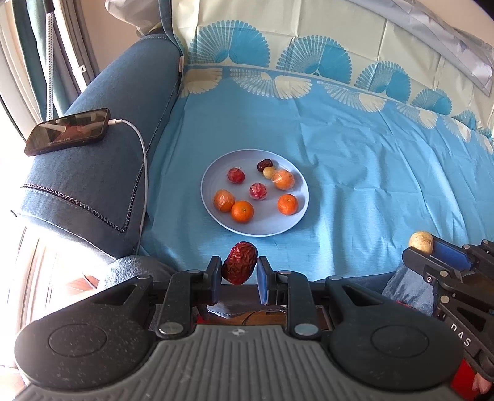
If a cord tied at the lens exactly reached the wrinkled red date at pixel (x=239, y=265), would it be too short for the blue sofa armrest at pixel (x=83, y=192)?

yes

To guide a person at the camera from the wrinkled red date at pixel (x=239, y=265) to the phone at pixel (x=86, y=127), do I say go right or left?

left

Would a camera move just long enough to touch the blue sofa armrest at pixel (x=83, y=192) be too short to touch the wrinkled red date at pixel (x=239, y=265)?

no

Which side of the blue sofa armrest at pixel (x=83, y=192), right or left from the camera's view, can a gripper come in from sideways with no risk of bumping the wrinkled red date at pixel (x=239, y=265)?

left

